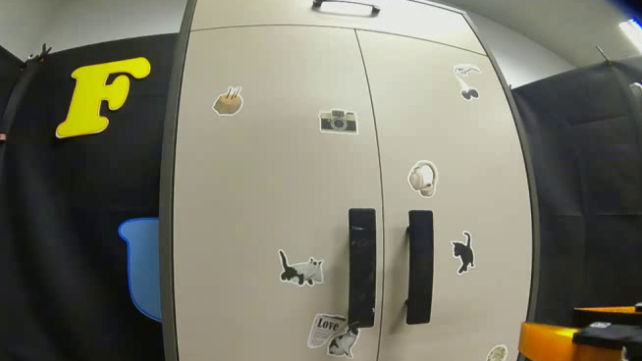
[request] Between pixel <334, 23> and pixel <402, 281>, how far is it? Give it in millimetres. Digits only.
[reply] 445
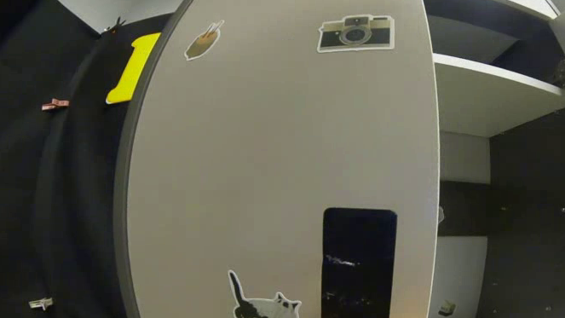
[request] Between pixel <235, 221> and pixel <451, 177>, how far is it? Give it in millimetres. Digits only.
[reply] 444
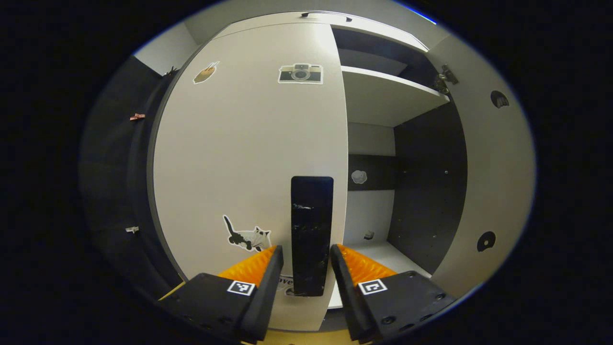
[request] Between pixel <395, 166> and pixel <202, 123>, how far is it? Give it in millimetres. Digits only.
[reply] 498
